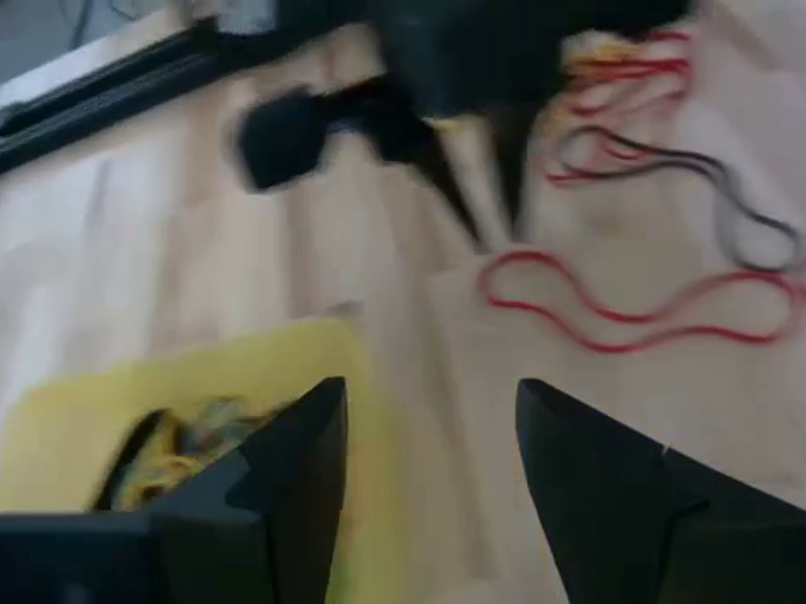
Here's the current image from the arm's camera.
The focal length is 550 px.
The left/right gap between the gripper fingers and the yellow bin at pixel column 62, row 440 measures 18.1 cm left.
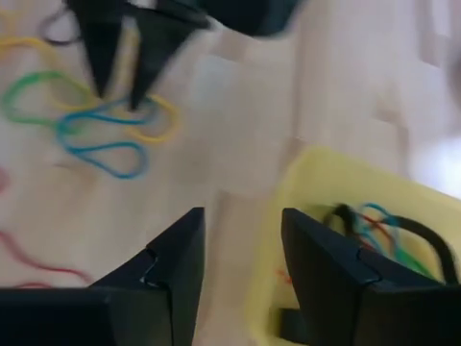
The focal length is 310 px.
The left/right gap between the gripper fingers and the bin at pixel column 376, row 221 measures 10.9 cm right.
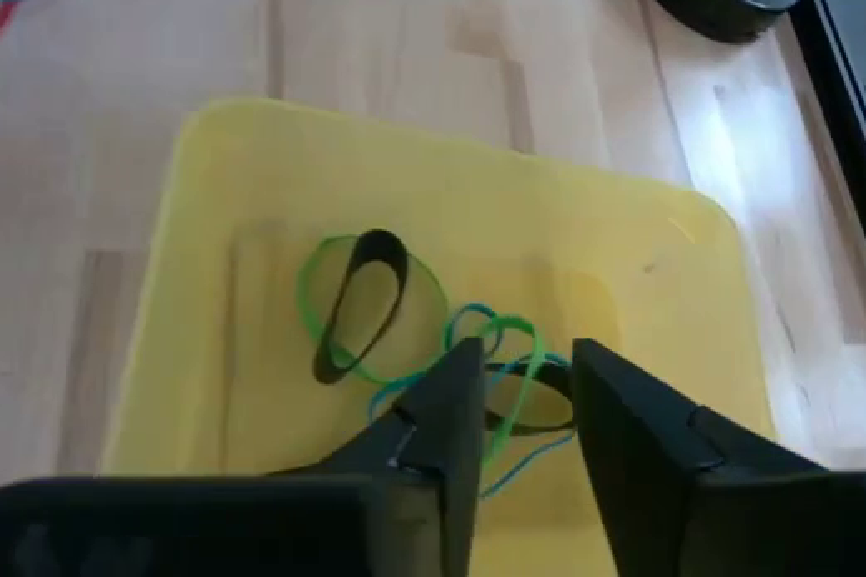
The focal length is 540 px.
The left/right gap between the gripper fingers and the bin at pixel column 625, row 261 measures 4.8 cm right.
